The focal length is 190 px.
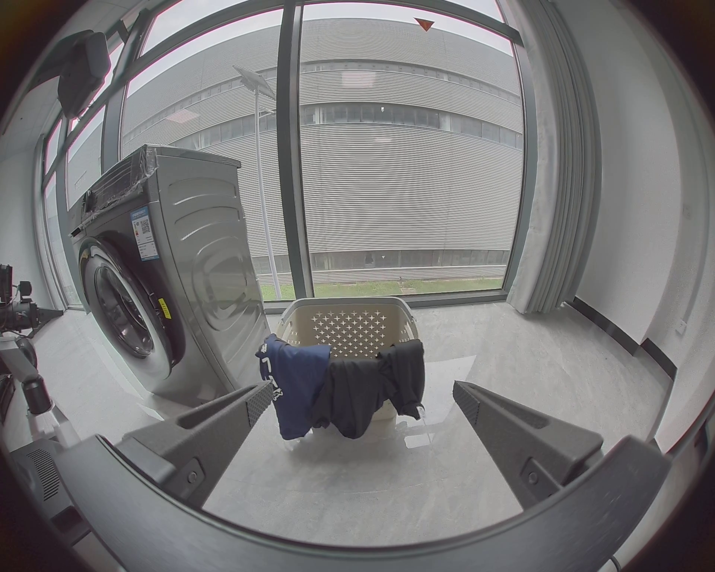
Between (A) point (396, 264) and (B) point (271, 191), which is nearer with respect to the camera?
(B) point (271, 191)

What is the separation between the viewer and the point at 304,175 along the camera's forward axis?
93.1 cm

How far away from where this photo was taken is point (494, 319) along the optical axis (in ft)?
3.49

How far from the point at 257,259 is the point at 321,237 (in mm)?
418

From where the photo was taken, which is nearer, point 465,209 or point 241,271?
point 241,271

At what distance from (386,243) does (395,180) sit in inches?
14.37

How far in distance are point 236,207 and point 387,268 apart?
0.88 meters

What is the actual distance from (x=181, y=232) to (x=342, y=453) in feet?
2.42

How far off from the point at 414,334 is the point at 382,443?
0.37 metres

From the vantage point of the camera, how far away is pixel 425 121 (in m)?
0.83

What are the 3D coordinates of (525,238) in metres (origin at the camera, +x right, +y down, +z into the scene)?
(1.153, -0.329, 1.056)

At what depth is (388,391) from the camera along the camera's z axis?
1.401 ft

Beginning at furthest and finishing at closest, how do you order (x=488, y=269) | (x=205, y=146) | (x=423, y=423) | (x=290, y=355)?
(x=488, y=269)
(x=205, y=146)
(x=423, y=423)
(x=290, y=355)

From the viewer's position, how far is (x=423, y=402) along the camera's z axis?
24.80 inches

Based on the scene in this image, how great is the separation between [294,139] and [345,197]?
1.310 feet

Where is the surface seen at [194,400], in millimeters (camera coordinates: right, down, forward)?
(-587, 412, 503)

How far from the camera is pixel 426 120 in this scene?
82.9 cm

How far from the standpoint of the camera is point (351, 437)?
47.5cm

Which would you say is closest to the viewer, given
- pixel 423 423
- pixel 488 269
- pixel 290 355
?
pixel 290 355

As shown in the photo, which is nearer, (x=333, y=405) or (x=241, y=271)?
(x=333, y=405)

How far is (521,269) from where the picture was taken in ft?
3.34

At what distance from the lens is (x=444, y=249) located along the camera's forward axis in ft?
3.84

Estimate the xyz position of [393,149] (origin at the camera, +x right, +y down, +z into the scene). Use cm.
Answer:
(18.9, -73.2, 89.9)
